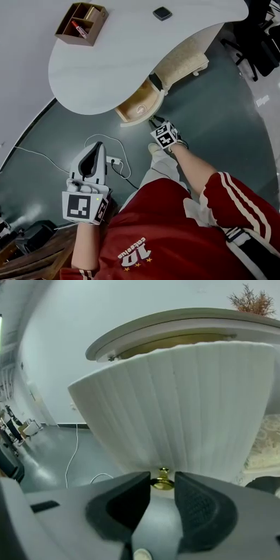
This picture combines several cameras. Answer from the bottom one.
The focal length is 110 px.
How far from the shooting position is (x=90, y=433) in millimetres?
1457

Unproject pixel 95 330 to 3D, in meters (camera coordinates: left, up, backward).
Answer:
(0.416, 0.768, -0.767)

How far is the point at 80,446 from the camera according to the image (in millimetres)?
1276

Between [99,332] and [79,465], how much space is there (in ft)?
4.097

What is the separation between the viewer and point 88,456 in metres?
1.093

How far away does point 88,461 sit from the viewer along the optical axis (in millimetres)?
1036

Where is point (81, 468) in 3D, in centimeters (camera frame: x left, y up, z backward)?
(59.6, -47.0, -98.0)

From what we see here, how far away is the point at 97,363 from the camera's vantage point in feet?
3.074

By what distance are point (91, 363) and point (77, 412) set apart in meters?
0.859

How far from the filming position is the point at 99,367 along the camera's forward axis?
0.958 m

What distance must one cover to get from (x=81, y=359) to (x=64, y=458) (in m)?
1.126

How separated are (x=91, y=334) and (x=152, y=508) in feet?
4.721

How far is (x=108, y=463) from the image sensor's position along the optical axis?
0.951 metres

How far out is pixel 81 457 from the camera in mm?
1106

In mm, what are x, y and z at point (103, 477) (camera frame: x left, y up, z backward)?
(318, -471, -829)

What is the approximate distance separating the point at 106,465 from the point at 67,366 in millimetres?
1211

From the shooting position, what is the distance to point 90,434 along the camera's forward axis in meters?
1.432

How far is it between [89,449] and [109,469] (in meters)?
0.435
